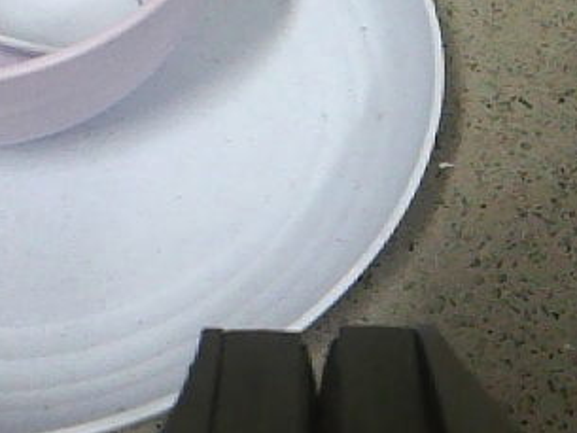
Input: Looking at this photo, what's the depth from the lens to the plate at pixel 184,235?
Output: 246 mm
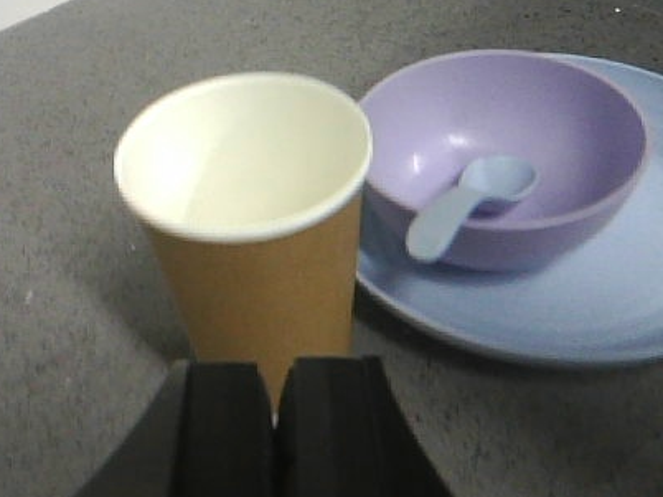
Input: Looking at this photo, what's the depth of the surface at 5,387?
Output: 368 mm
